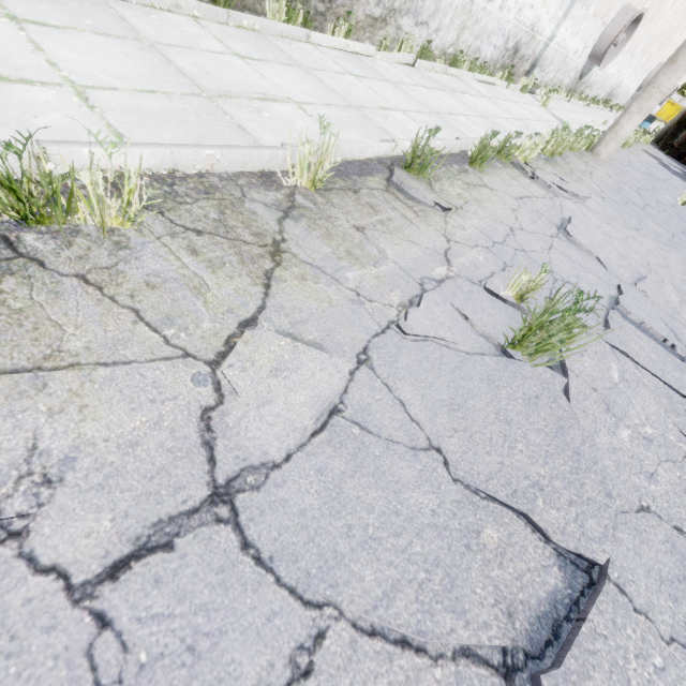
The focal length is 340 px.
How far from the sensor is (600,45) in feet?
48.4

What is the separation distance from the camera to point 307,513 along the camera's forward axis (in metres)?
1.22

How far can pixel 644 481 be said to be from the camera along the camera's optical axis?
6.37 feet

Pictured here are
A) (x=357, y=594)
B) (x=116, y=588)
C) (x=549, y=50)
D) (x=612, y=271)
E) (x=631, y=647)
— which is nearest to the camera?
(x=116, y=588)

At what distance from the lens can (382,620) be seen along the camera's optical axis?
1065 millimetres

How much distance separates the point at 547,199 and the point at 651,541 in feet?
14.7

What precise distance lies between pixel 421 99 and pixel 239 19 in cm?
298

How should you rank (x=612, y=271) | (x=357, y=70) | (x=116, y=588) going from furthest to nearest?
1. (x=357, y=70)
2. (x=612, y=271)
3. (x=116, y=588)

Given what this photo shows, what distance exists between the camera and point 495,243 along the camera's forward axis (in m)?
3.22

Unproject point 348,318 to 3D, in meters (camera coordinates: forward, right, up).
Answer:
(1.90, 0.03, 0.13)

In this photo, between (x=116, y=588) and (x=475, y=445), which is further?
(x=475, y=445)

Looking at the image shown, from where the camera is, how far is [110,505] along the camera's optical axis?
1037 millimetres

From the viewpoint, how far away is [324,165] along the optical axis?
94.0 inches

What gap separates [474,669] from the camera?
3.65 feet

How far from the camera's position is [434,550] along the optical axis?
1238 millimetres

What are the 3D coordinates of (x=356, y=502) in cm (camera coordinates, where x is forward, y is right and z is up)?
(129, 5, -60)

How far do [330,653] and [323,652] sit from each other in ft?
0.08

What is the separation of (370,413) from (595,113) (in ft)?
78.7

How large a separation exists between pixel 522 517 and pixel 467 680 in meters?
0.66

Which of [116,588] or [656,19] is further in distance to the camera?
[656,19]

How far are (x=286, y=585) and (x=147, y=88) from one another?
347cm

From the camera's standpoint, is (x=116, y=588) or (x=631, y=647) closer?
(x=116, y=588)

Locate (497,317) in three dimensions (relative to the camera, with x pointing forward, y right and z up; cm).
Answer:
(238, 107, 17)
